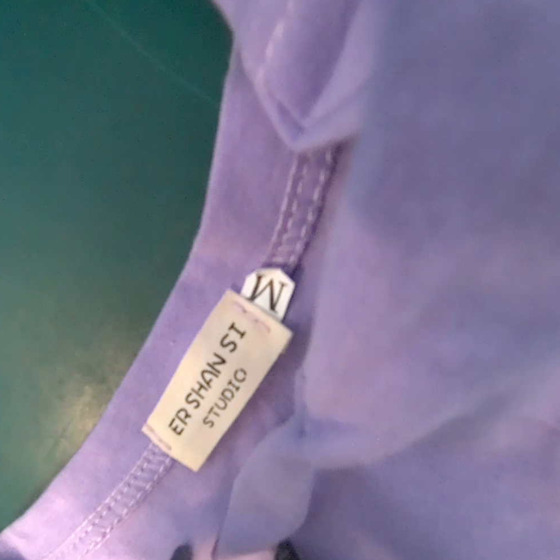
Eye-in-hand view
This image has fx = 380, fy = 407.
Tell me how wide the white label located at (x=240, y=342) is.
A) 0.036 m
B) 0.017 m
B) 0.017 m
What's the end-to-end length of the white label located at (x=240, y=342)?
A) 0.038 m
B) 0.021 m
A) 0.038 m
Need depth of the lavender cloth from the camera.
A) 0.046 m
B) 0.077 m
B) 0.077 m
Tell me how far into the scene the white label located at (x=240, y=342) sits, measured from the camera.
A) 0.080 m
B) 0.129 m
A) 0.080 m
